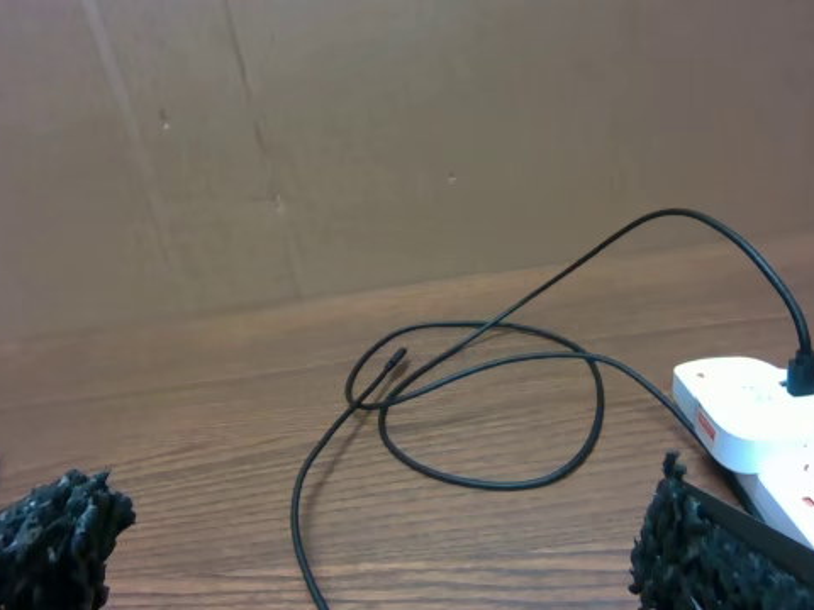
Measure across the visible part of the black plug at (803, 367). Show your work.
Real size ≈ 2.4 cm
Opposite edges: (803, 351), (803, 395)
Size in the image = 395 − 351 = 44 px
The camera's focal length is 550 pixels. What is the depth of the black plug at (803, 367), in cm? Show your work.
Distance from the camera = focal length × real size / size in the image = 550 × 2.4 / 44 = 30.0 cm
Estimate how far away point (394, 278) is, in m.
0.65
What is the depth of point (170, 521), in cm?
36.4
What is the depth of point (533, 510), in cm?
31.4
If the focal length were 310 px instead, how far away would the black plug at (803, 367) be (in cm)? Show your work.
Distance from the camera = focal length × real size / size in the image = 310 × 2.4 / 44 = 16.9 cm
